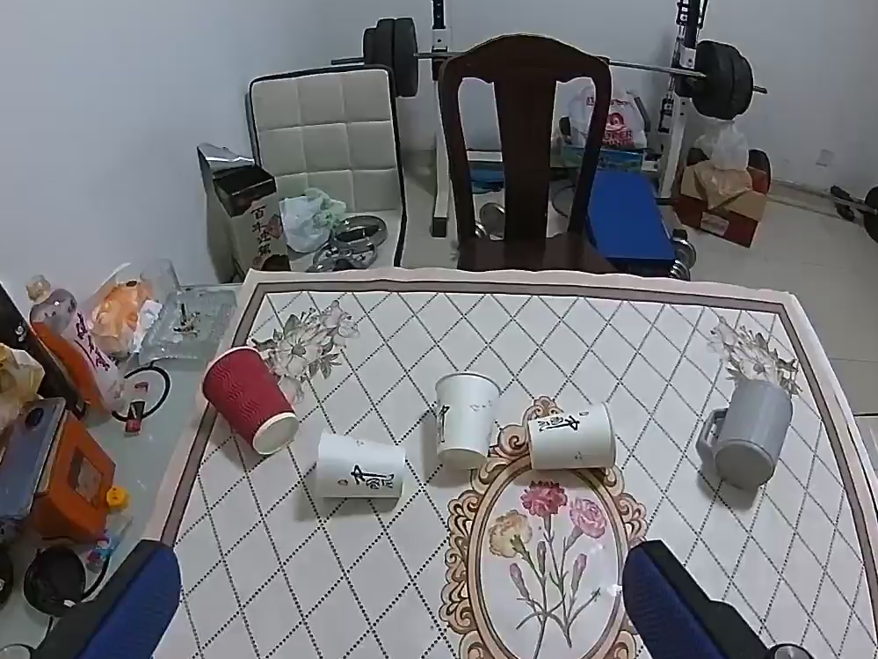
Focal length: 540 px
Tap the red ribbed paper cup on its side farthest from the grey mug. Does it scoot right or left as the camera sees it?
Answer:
right
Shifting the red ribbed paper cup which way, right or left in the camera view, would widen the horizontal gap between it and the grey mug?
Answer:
left
